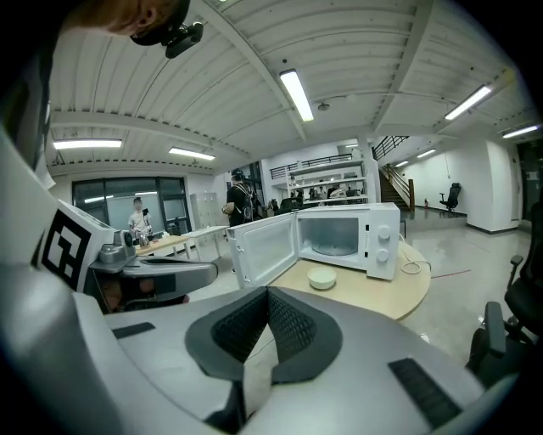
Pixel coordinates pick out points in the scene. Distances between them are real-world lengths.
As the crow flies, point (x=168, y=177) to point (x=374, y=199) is 640 centimeters.
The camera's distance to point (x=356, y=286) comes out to 37 centimeters.
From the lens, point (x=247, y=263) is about 41 centimeters away.
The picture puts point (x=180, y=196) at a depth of 407 centimeters.
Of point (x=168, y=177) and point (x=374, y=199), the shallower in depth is point (x=374, y=199).
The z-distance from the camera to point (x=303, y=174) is 346 centimeters.
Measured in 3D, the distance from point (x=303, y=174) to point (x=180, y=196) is 426 centimeters.
